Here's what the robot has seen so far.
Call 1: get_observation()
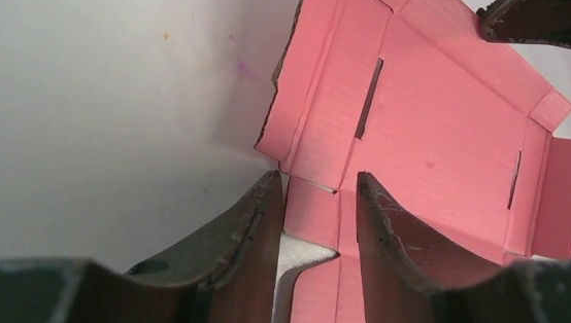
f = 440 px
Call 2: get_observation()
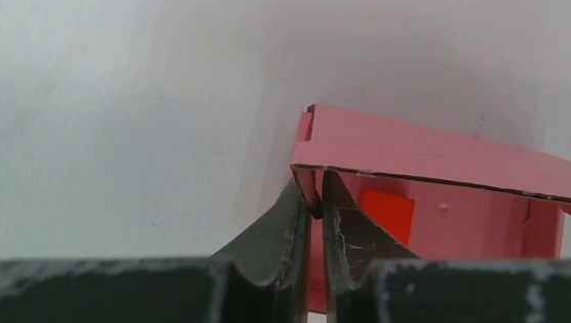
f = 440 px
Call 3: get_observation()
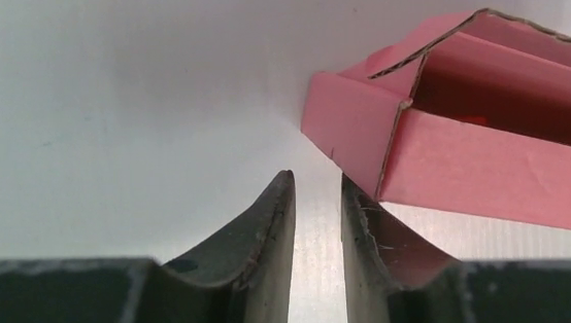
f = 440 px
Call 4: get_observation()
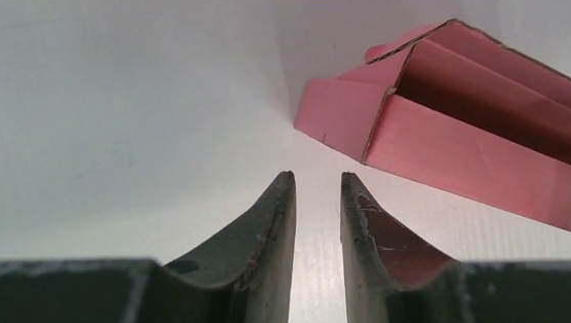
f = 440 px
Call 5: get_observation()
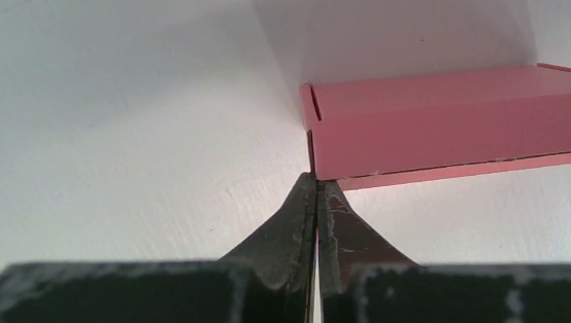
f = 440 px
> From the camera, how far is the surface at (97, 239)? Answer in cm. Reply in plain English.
Along the camera's viewing axis, the surface at (97, 239) is 24.6 cm out.
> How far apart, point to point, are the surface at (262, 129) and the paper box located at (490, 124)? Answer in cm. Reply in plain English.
Measured in 3D, the distance from the surface at (262, 129) to the paper box located at (490, 124) is 12.1 cm.
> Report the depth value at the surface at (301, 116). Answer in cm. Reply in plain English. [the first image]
The surface at (301, 116) sits 16.1 cm from the camera.
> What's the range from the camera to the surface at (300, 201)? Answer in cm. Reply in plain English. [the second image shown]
From where the picture was taken, the surface at (300, 201) is about 11.4 cm away.
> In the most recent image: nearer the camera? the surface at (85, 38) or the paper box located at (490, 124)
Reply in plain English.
Of the paper box located at (490, 124) and the surface at (85, 38), the one nearer the lens is the paper box located at (490, 124).
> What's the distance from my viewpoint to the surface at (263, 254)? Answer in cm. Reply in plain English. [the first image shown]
The surface at (263, 254) appears at a camera distance of 10.4 cm.
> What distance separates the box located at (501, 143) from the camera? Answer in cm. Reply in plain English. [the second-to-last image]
Along the camera's viewing axis, the box located at (501, 143) is 14.2 cm out.
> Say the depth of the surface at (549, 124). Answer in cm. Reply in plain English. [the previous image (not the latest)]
The depth of the surface at (549, 124) is 16.1 cm.
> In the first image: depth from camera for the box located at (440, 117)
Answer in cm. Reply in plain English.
The camera is separated from the box located at (440, 117) by 20.3 cm.
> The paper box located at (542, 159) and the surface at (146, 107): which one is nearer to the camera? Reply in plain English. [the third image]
Of the two, the paper box located at (542, 159) and the surface at (146, 107), the one nearest the camera is the paper box located at (542, 159).
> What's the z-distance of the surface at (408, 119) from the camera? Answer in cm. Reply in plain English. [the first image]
From the lens, the surface at (408, 119) is about 19.1 cm away.
